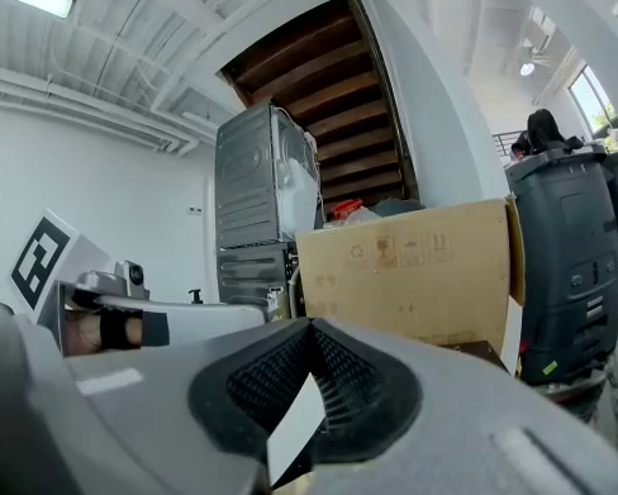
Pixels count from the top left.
> Checking: how far is point (421, 189) from my camera right now in millimetres? Answer in JSON.
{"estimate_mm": 1732}
> Which of point (350, 248) and point (337, 56) is the camera farther from? Answer in JSON.
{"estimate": "point (337, 56)"}
> How far off is point (160, 90) from whoever took this picture in millimetres? Answer in JSON.
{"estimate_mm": 1114}
> Estimate how far from the lens point (393, 323) is. In millimetres, please. Answer in JSON.
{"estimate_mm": 413}
> I'd like the distance from the camera to point (308, 190). In millimetres, please. Answer in JSON.
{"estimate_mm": 1035}
> Distance, point (421, 189) to point (350, 248) in millimetres? Answer in JSON.
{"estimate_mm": 1774}
> What's the camera depth reading for point (461, 157) in millimetres? Answer in JSON.
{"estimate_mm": 530}
> Estimate the distance that separates point (160, 90) and point (308, 190). In millimetres, please. Answer in JSON.
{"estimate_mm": 1698}
